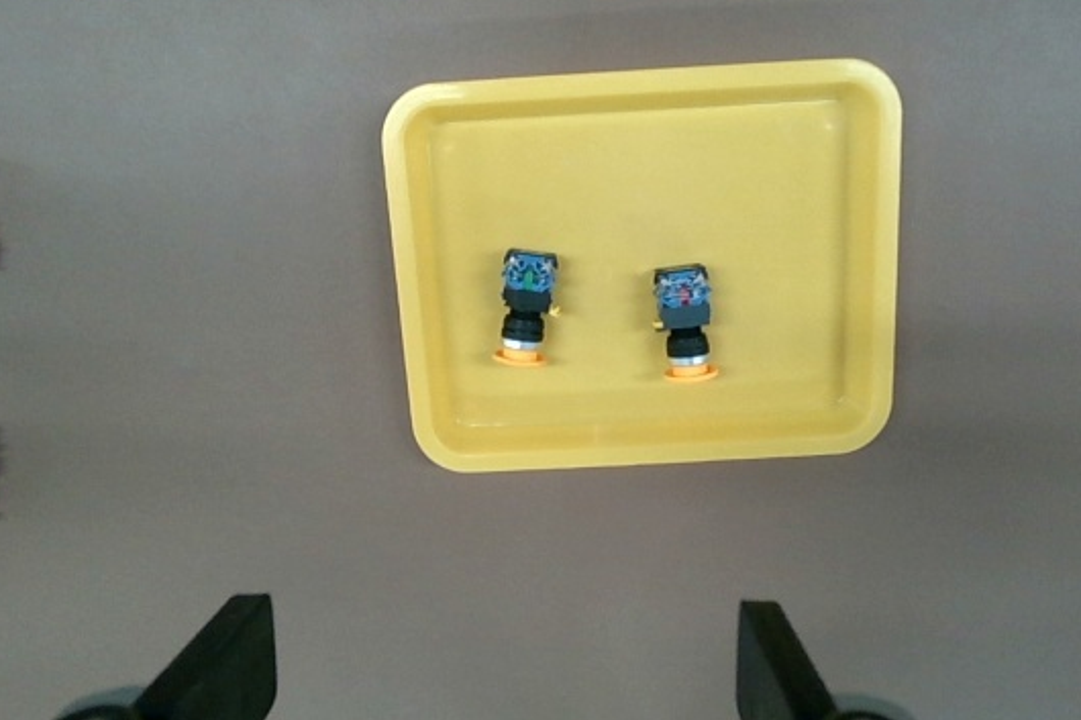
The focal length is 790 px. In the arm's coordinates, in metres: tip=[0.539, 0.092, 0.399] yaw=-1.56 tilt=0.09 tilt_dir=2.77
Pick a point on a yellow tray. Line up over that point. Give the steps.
Yellow tray: pixel (755, 170)
Where the gripper would land: (565, 304)
Error right in the image ≈ 0.130 m
Error up in the image ≈ 0.093 m
Image right, in the arm's axes = (cos(yaw), sin(yaw)) = (cos(-1.56), sin(-1.56)) = (0.011, -1.000)
Image up, in the arm's axes = (-sin(yaw), cos(yaw)) = (1.000, 0.011)
Move = error right * image right + error up * image up = 0.130 * (0.011, -1.000) + 0.093 * (1.000, 0.011) = (0.094, -0.129) m
New position = tip + move = (0.539, 0.092) + (0.094, -0.129) = (0.633, -0.037) m
Distance to move = sqrt(0.094^2 + (-0.129)^2) = 0.160 m
Lined up before moving (within 0.02 m)? 0.160 >= 0.02, so no
